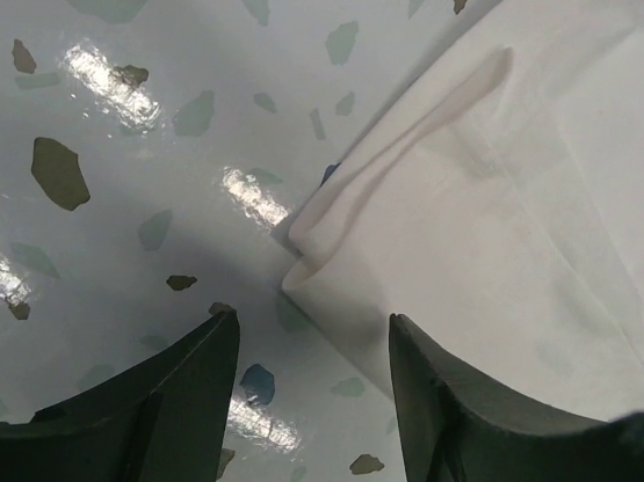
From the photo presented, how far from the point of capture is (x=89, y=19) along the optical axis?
5.11 inches

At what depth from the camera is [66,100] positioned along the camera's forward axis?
0.130 metres

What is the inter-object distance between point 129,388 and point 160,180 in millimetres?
73

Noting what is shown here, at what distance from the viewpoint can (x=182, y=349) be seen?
109 mm

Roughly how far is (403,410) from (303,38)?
0.121 metres

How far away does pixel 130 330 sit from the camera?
14.2 cm

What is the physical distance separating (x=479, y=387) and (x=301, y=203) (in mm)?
91

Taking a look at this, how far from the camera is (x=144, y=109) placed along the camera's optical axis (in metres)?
0.137

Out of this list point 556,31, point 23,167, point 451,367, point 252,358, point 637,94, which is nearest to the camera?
point 451,367

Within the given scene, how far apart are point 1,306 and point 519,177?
0.190m

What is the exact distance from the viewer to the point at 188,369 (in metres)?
0.098

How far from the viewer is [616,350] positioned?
226mm

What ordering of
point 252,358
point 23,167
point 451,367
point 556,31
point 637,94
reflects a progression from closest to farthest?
point 451,367 < point 23,167 < point 252,358 < point 556,31 < point 637,94

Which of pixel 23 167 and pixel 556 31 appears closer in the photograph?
pixel 23 167

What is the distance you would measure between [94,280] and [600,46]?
22.9 cm

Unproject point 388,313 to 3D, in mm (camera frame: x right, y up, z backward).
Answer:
(26, -28, -174)

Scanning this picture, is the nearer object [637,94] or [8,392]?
[8,392]

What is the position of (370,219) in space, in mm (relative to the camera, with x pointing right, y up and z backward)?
(18, 8, -165)

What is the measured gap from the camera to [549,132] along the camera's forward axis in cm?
19.4

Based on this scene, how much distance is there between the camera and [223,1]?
0.467ft

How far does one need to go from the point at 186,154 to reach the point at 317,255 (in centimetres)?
5.5

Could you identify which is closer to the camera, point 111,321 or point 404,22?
point 111,321

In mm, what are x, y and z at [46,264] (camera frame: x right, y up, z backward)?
(-79, -7, -132)
